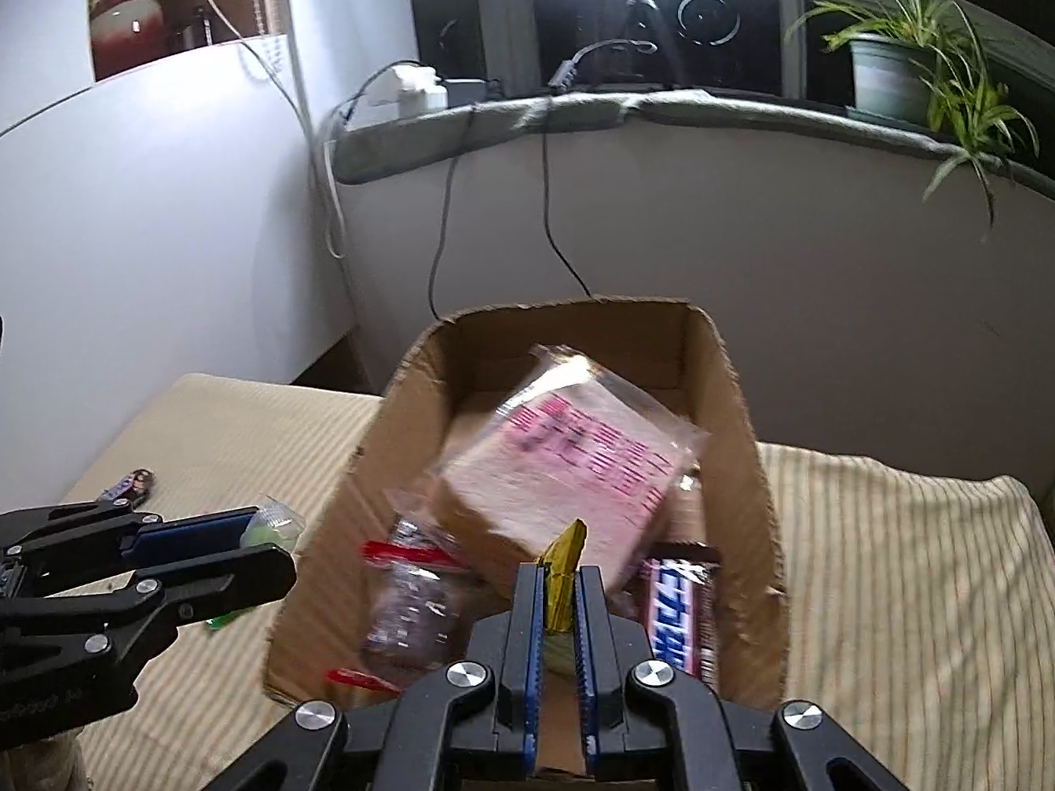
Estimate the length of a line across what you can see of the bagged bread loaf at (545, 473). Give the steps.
Physical span ≈ 8.1 cm
Opposite edges: (481, 431), (646, 541)
Span in pixels = √((646 − 481)² + (541 − 431)²) = 198 px
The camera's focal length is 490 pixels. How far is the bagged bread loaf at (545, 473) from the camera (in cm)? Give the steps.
Depth = focal length × physical span ÷ span in pixels = 490 × 8.1 ÷ 198 = 20.0 cm
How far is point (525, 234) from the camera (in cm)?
53.8
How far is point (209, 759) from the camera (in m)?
0.155
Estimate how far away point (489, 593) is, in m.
0.196
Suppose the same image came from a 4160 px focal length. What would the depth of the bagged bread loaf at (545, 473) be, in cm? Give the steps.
Depth = focal length × physical span ÷ span in pixels = 4160 × 8.1 ÷ 198 = 170.2 cm
